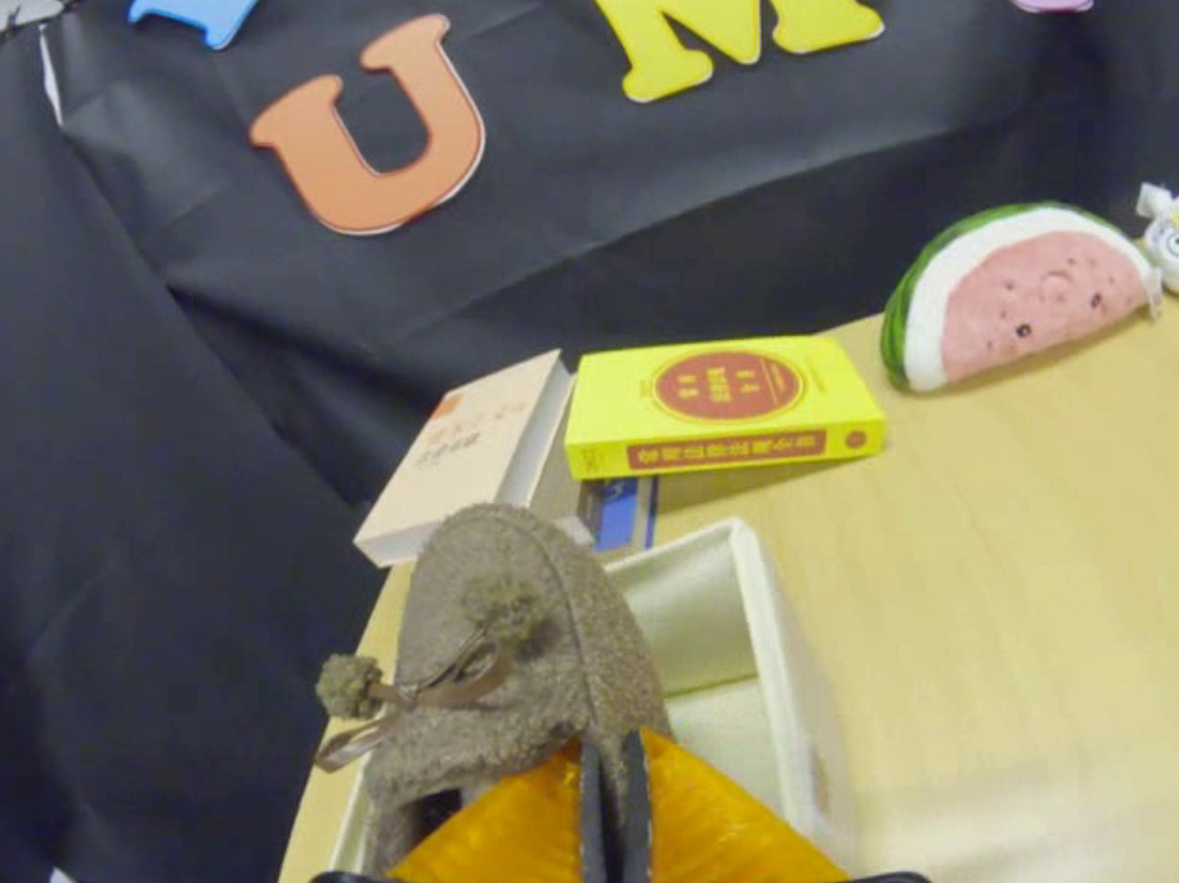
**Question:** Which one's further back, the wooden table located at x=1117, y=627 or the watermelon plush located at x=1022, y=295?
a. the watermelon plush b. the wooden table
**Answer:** a

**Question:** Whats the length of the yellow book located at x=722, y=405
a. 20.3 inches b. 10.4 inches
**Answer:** b

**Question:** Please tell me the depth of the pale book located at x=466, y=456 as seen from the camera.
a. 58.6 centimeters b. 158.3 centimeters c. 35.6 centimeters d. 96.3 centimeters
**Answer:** a

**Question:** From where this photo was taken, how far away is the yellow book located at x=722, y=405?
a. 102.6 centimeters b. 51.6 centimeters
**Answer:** b

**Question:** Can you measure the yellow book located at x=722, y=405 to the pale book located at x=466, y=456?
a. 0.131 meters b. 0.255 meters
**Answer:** b

